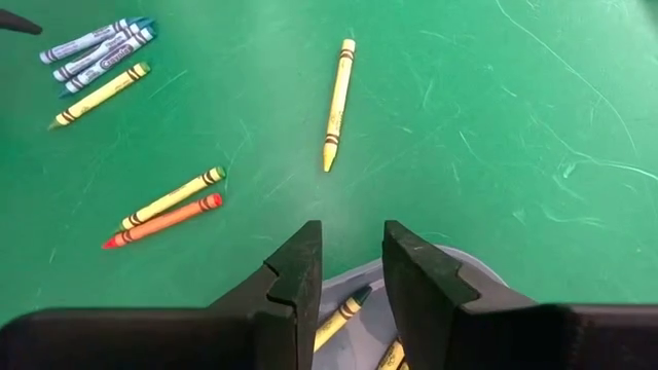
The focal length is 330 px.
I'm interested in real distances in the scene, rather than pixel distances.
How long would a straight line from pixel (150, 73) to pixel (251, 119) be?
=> 9 centimetres.
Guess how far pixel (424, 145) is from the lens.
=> 22 centimetres.
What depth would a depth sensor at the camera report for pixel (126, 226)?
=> 23 centimetres.
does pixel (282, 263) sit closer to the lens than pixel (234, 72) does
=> Yes.
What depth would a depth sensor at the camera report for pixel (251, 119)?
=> 24 centimetres.
